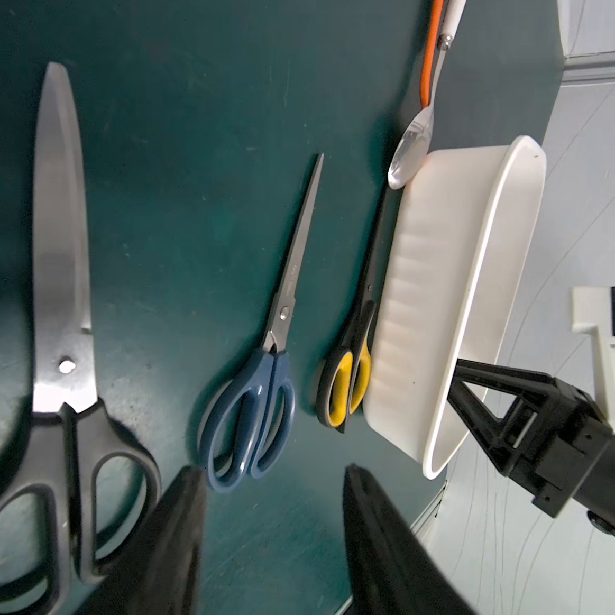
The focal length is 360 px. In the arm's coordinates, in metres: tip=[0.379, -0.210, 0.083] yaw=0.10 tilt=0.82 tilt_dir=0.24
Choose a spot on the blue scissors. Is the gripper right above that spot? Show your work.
Blue scissors: pixel (262, 378)
Spot straight below the gripper: (146, 377)
Gap right in the picture ≈ 0.054 m
Gap up in the picture ≈ -0.023 m
Picture right, in the arm's axes = (cos(yaw), sin(yaw)) = (cos(0.10), sin(0.10)) = (0.995, 0.100)
Picture up, in the arm's axes = (-sin(yaw), cos(yaw)) = (-0.100, 0.995)
Move = gap right × picture right + gap up × picture up = 0.054 × (0.995, 0.100) + (-0.023) × (-0.100, 0.995) = (0.056, -0.017) m
New position = tip + move = (0.379, -0.210) + (0.056, -0.017) = (0.435, -0.227) m
Distance to move = √(0.056² + (-0.017)²) = 0.059 m
Lined up (within 0.02 m)? 0.059 ≥ 0.02, so no
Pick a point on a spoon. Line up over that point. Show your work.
Spoon: pixel (414, 146)
Spot straight below the gripper: (146, 377)
Gap right in the picture ≈ 0.192 m
Gap up in the picture ≈ 0.078 m
Picture right, in the arm's axes = (cos(yaw), sin(yaw)) = (cos(0.10), sin(0.10)) = (0.995, 0.100)
Picture up, in the arm's axes = (-sin(yaw), cos(yaw)) = (-0.100, 0.995)
Move = gap right × picture right + gap up × picture up = 0.192 × (0.995, 0.100) + 0.078 × (-0.100, 0.995) = (0.183, 0.097) m
New position = tip + move = (0.379, -0.210) + (0.183, 0.097) = (0.562, -0.113) m
Distance to move = √(0.183² + 0.097²) = 0.207 m
Already lined up (within 0.02 m)? 0.207 ≥ 0.02, so no
